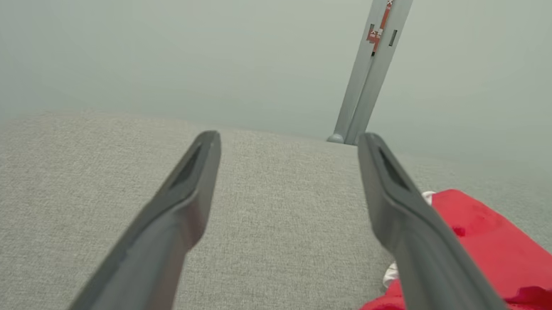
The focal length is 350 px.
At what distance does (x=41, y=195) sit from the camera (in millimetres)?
309

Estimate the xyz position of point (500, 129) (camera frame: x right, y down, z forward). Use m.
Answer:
(0.546, -0.063, 0.832)

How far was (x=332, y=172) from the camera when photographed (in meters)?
0.422

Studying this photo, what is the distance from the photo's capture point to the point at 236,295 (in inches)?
10.20

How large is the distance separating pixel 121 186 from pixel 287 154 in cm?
19.9

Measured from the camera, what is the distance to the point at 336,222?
34.0 cm

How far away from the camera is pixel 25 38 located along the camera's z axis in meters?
0.700

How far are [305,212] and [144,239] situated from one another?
0.921 feet

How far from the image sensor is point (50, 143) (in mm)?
380

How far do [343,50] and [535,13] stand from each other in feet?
1.338

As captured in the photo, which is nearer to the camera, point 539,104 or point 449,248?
point 449,248

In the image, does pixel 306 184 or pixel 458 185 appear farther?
pixel 458 185

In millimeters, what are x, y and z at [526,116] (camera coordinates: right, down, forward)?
(602, -93, 814)

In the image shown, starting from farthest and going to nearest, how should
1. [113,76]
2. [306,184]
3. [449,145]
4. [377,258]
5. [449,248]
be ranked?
[449,145], [113,76], [306,184], [377,258], [449,248]

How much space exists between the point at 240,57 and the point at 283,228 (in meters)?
0.498

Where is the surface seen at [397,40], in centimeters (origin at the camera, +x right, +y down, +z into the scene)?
(25.9, -24.5, 71.8)

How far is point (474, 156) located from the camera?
868 mm

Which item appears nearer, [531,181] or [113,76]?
[531,181]

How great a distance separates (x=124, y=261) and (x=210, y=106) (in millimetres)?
743

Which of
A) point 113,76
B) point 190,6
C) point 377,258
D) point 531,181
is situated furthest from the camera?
point 113,76

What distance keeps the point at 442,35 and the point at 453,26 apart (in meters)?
0.026

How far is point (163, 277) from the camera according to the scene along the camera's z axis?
7.0 cm

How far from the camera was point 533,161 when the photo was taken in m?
0.884
